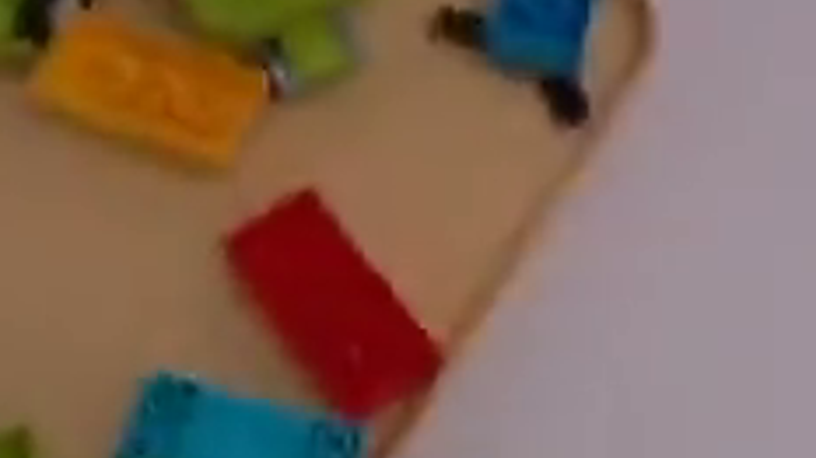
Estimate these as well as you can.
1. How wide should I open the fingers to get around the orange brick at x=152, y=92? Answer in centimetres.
It measures about 3.7cm.
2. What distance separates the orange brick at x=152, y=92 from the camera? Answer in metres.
Roughly 0.415m from the viewpoint.
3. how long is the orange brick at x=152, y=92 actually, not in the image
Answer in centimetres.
Around 6.7cm, longest side.
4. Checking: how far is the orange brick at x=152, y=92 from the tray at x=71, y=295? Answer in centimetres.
My estimate is 6.6cm.
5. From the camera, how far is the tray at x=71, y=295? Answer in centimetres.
Approximately 40.5cm.
